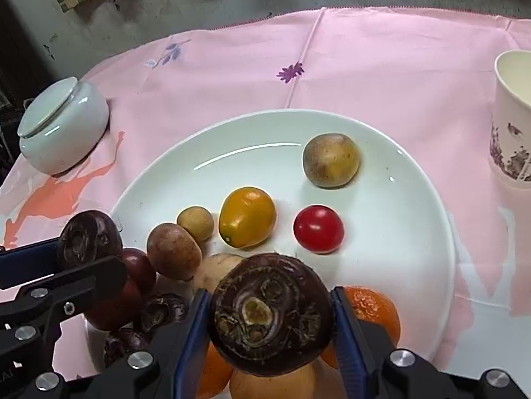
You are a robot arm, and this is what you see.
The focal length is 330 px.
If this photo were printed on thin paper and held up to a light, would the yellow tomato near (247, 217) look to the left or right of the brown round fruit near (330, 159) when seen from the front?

left

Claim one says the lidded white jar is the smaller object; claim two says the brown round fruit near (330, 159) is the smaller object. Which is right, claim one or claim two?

claim two

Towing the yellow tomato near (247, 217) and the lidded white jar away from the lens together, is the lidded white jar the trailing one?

no

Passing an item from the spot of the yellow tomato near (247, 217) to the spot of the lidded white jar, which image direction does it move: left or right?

left

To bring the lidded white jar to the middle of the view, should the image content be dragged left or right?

right

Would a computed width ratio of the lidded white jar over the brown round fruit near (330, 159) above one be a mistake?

no

